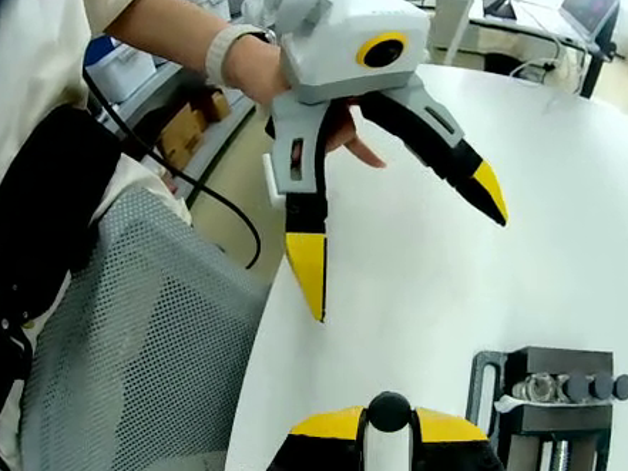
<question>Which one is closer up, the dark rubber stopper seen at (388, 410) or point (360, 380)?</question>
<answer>The dark rubber stopper seen at (388, 410).</answer>
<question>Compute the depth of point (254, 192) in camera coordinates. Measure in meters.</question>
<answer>1.464 meters.</answer>
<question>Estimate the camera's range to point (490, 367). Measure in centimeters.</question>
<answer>18.5 centimeters.</answer>
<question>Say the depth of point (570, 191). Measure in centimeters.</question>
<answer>25.7 centimeters.</answer>
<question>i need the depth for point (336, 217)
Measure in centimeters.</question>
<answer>30.6 centimeters.</answer>
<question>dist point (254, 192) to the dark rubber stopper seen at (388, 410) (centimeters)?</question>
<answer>142.4 centimeters.</answer>
